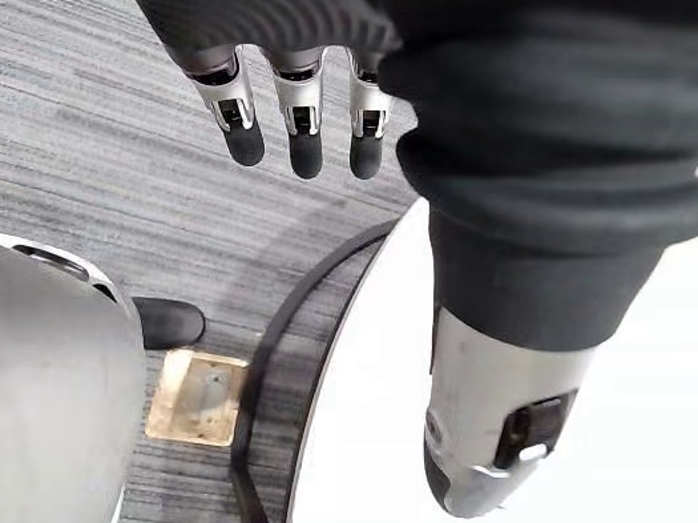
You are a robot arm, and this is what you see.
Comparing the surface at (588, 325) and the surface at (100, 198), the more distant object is the surface at (100, 198).
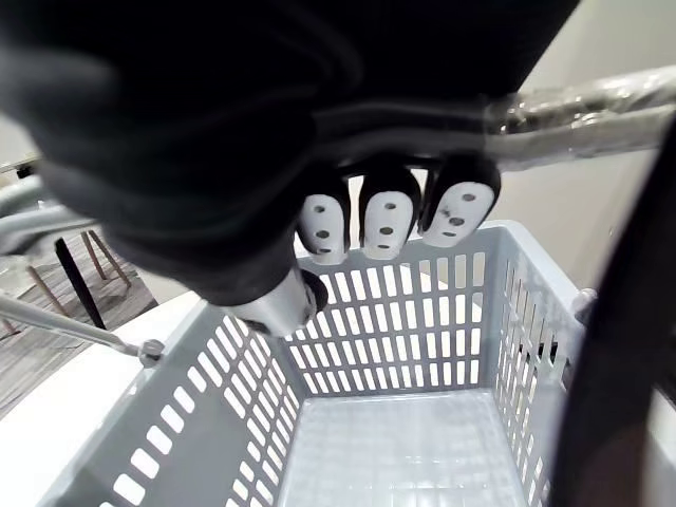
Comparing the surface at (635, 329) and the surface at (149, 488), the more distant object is the surface at (149, 488).
